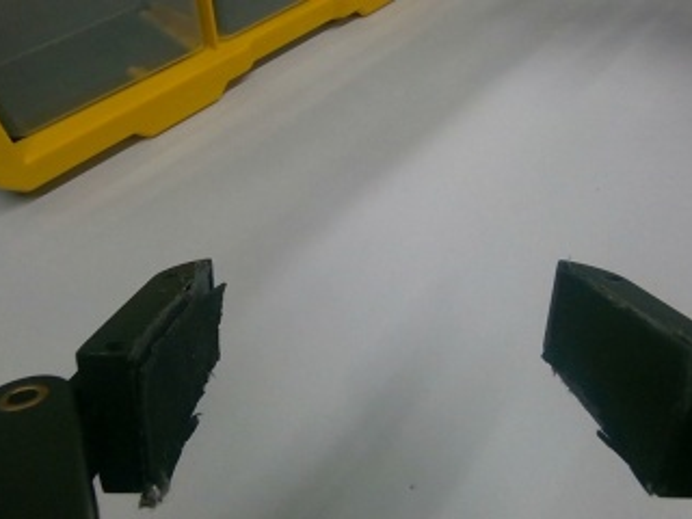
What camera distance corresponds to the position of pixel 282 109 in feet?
0.920

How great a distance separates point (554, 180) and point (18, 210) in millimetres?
277

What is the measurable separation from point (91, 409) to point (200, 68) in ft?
0.779

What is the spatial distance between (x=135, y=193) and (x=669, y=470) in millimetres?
236

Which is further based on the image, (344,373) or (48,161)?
(48,161)

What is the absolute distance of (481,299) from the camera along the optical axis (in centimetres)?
21.1

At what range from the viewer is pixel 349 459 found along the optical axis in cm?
16.9

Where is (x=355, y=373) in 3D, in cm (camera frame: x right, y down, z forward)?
(0.4, 4.5, 18.8)

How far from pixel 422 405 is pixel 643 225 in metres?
0.157

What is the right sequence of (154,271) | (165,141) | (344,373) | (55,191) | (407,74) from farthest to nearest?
(407,74)
(165,141)
(55,191)
(154,271)
(344,373)

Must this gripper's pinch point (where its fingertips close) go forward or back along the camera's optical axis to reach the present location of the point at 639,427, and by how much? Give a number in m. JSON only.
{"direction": "back", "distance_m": 0.039}

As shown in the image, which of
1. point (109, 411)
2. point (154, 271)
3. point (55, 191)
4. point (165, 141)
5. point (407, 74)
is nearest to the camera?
point (109, 411)

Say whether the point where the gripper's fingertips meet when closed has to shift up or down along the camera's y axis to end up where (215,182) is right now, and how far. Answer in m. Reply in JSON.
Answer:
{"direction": "up", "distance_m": 0.047}

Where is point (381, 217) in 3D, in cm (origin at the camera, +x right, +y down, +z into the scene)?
(1.8, -2.1, 23.6)

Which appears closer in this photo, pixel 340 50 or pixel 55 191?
pixel 55 191

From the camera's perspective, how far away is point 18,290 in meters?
0.200

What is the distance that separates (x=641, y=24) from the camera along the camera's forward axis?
1.198 feet

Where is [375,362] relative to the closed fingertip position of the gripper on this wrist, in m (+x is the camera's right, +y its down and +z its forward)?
(0.003, 0.034, 0.078)

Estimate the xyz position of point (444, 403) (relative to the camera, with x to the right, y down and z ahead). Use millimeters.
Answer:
(38, 56, 183)

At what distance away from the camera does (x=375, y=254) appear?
8.77 inches

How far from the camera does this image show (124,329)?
0.072 m

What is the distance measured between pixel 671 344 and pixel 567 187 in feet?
0.684

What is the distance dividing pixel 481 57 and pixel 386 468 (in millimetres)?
278

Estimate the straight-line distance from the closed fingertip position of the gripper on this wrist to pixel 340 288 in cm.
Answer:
9.8

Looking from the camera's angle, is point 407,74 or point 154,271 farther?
point 407,74

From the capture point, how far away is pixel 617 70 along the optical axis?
326mm

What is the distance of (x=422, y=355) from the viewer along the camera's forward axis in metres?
0.194
